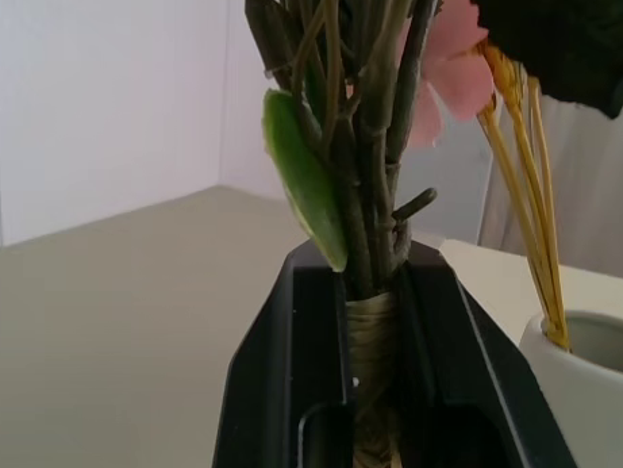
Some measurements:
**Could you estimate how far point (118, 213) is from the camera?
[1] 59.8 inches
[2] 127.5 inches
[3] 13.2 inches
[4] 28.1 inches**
[4]

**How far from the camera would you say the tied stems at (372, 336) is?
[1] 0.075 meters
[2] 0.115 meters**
[1]

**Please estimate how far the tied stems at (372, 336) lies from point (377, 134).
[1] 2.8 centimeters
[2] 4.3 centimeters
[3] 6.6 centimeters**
[1]

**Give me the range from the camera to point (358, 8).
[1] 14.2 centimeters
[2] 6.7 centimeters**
[2]

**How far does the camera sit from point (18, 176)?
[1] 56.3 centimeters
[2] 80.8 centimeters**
[1]

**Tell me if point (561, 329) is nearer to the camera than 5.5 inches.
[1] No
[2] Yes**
[1]

